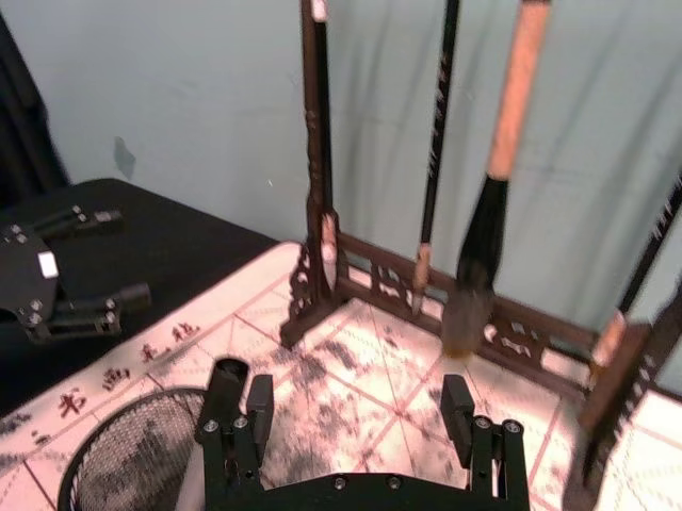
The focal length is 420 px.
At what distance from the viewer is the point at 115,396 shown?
0.352 metres

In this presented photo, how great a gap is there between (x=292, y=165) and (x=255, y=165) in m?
0.061

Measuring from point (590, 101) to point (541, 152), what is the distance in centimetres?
5.2

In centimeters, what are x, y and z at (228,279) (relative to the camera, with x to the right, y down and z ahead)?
(-12.9, 2.8, 49.3)

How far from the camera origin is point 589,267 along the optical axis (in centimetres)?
38.9

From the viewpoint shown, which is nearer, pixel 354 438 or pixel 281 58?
pixel 354 438

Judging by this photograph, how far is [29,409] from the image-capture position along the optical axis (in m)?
0.342

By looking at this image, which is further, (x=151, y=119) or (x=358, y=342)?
(x=151, y=119)

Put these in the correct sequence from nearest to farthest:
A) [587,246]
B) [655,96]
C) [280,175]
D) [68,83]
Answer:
[655,96], [587,246], [280,175], [68,83]

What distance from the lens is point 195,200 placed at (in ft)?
2.159

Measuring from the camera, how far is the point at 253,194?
0.581 m

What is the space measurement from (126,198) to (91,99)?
0.551 ft

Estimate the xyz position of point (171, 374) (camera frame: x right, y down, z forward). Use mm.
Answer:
(-151, 107, 376)

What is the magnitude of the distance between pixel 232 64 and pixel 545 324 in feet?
1.364

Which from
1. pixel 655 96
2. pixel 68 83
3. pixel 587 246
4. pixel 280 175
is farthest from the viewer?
pixel 68 83

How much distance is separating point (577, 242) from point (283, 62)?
33.9 centimetres

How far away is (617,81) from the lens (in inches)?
12.04

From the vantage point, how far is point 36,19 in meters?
0.638

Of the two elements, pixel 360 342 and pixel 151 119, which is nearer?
pixel 360 342

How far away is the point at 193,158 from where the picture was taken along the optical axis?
0.602 m

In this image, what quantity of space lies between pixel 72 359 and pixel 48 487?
0.122 meters

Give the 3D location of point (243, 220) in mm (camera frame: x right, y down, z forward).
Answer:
(-140, -51, 620)

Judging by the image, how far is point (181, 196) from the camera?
0.670 m
